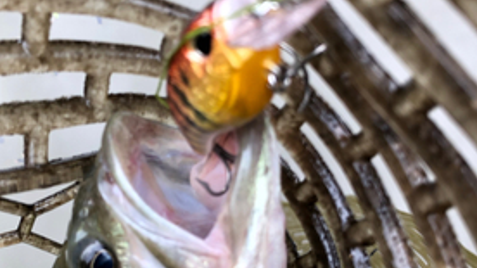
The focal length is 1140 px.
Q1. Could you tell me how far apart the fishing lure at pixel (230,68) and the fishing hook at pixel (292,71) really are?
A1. 1.6 cm

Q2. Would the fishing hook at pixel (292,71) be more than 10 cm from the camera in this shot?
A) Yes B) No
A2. A

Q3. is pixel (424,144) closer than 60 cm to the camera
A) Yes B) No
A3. A

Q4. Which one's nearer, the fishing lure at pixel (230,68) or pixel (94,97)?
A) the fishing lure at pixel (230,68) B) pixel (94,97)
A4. A

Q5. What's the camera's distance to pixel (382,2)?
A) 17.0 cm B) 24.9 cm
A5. B

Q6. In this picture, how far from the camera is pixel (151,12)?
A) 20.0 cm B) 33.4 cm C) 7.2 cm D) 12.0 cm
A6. B

